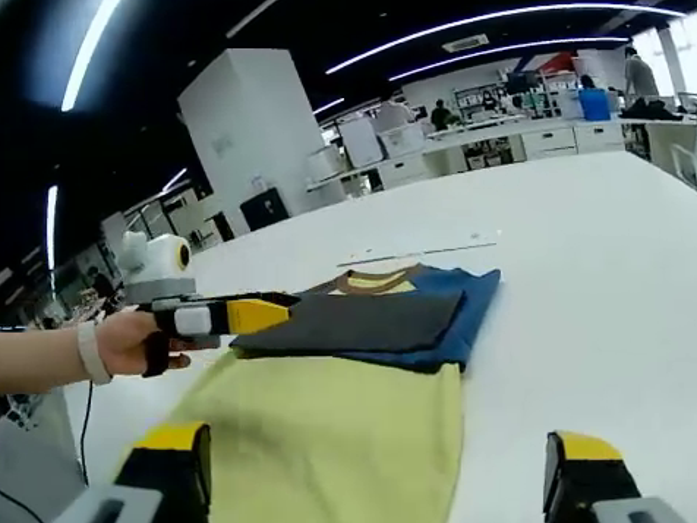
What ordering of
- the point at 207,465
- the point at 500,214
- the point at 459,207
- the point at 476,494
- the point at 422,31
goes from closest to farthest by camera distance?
1. the point at 207,465
2. the point at 476,494
3. the point at 500,214
4. the point at 459,207
5. the point at 422,31

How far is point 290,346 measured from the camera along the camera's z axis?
35.5 centimetres

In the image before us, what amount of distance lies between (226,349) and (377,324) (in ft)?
0.83

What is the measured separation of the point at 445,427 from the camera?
0.18m

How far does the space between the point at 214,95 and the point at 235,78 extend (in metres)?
0.34

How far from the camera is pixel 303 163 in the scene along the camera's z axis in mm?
3060

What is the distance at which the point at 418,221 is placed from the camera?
0.64 metres

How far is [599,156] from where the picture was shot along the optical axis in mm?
667

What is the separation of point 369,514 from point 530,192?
649 millimetres

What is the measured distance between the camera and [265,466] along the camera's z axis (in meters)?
0.21

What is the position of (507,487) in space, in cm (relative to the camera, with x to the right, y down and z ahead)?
(9.1, 13.1, 12.7)

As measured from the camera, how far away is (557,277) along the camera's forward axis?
11.27 inches

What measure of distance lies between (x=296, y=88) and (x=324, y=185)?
4.317 feet

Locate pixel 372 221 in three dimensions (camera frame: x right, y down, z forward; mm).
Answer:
(61, -101, 781)

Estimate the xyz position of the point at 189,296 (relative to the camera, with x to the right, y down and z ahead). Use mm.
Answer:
(-155, 31, 271)

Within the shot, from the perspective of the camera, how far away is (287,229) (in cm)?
115.6

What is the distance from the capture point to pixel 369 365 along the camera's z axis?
28.1cm

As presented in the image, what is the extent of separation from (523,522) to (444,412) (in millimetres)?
102

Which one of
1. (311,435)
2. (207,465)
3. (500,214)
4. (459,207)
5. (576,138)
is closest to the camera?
(207,465)

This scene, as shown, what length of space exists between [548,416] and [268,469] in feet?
0.71

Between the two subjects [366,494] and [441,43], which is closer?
[366,494]

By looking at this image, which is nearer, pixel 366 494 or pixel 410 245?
pixel 366 494

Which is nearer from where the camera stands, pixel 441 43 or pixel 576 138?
pixel 576 138
